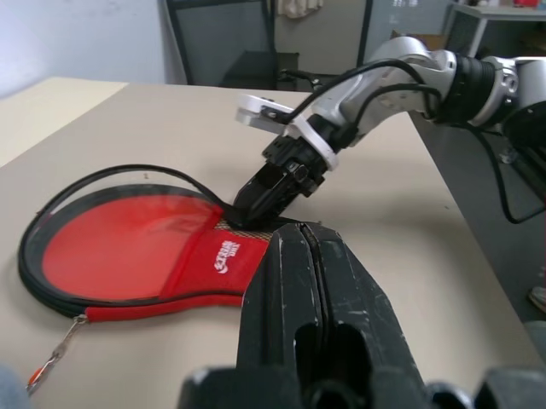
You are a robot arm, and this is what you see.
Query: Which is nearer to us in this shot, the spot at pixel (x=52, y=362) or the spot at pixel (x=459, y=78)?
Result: the spot at pixel (x=52, y=362)
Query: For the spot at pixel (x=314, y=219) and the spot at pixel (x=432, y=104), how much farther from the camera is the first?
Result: 2.0in
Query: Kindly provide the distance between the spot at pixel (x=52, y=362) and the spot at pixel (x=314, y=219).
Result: 10.2in
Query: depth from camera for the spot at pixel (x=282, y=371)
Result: 2.1in
